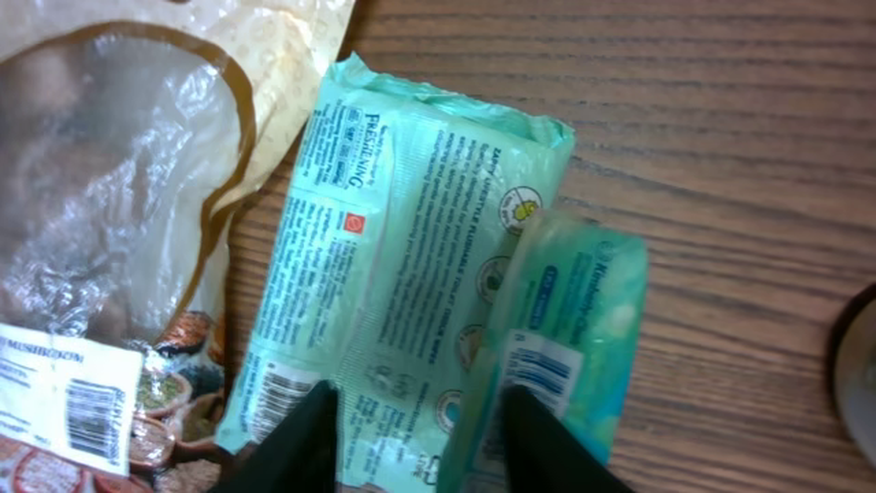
Operator: Work out how far the gripper fingertips are from the green packet seen at (561,336). [cm] Digits only.
Robot: 3.1
